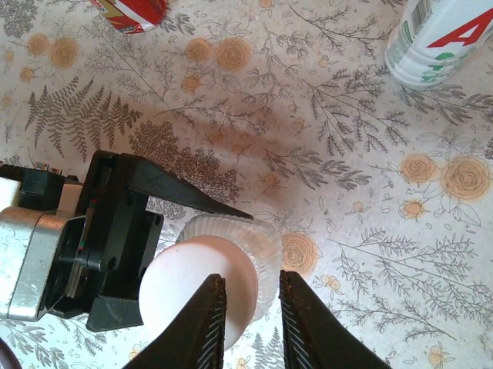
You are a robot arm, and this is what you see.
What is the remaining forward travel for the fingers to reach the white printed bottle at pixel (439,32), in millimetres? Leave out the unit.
159
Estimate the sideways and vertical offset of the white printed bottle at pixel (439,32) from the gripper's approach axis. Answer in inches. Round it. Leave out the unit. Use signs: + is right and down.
(5, -3)
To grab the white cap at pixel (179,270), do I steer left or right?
left
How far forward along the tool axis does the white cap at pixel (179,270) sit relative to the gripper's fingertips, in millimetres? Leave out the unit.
11
